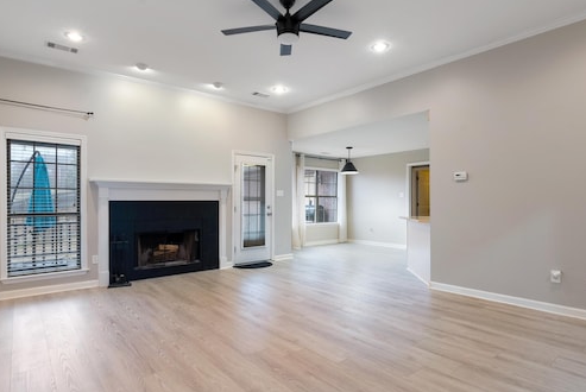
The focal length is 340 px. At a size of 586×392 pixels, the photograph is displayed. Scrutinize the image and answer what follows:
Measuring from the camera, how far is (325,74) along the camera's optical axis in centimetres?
496

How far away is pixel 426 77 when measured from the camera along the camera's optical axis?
15.1ft

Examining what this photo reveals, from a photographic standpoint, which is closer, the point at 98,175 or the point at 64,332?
the point at 64,332

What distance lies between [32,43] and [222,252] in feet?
12.6

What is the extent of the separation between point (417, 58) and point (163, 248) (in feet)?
15.3

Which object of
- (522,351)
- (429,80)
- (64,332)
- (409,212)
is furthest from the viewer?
(409,212)

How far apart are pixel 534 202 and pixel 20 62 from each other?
6.31 m

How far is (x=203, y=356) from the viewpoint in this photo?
259 cm

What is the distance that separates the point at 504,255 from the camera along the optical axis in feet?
12.7

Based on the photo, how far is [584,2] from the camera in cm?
318

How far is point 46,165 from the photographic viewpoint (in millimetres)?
4544

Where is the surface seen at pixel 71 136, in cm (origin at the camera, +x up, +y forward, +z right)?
(80, 469, -297)

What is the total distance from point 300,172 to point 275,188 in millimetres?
2407

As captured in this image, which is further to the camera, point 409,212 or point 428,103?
point 409,212

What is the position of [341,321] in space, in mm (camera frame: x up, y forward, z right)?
(-1239, 3343, 481)

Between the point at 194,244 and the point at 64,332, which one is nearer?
the point at 64,332

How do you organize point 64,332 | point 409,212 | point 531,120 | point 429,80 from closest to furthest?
1. point 64,332
2. point 531,120
3. point 429,80
4. point 409,212

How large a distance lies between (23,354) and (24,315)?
3.88 ft

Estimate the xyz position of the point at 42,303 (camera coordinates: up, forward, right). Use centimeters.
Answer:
(-126, 403, -293)

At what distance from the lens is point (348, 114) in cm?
570

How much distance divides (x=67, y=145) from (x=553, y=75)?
19.3 ft

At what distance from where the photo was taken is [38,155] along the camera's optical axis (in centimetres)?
450

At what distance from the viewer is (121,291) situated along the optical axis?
4533mm
